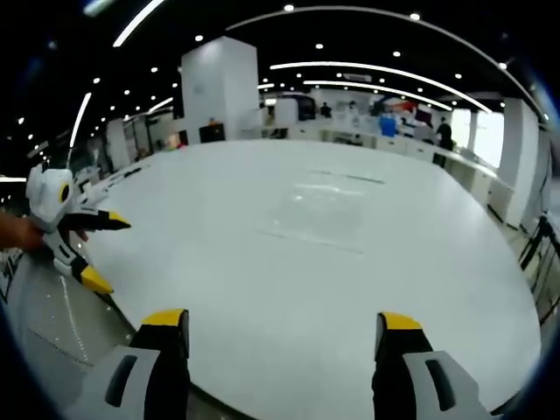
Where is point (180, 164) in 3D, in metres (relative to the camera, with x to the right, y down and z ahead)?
(-0.389, -0.206, 0.617)

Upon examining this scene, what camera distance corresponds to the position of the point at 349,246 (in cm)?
24.9

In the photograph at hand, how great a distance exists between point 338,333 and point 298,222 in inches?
7.24

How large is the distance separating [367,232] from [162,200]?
0.447m

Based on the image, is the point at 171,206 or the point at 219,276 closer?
the point at 219,276

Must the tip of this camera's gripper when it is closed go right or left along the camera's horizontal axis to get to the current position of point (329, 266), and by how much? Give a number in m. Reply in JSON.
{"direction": "right", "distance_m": 0.050}

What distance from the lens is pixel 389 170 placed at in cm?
49.3

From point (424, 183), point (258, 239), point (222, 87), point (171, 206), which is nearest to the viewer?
point (258, 239)

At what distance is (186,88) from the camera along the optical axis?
157.3cm

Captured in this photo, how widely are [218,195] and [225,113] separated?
1.720 metres

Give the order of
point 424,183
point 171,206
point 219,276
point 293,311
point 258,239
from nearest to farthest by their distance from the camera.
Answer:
point 293,311
point 219,276
point 258,239
point 171,206
point 424,183

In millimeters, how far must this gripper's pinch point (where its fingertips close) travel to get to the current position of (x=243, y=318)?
83

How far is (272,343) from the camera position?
14.7 centimetres

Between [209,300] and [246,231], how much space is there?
126 millimetres

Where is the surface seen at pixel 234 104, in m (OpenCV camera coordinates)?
(-0.514, -1.230, 1.695)

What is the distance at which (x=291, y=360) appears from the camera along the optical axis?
0.131 m

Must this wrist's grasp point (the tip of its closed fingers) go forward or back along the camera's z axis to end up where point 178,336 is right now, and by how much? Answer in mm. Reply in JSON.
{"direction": "back", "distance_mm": 68}

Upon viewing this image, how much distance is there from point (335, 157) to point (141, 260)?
602 mm

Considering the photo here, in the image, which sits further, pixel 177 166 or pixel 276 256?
pixel 177 166

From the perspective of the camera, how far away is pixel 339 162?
53.0cm

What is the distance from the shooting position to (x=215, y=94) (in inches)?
61.52

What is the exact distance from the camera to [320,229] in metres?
0.281

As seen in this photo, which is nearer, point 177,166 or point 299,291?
point 299,291

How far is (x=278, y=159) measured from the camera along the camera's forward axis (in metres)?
0.555

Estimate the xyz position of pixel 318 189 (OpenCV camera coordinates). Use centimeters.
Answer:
(7.9, -6.0, 38.9)

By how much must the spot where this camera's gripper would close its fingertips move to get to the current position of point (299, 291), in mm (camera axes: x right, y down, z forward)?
(10, 29, 68)

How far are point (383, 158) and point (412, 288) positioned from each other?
556mm
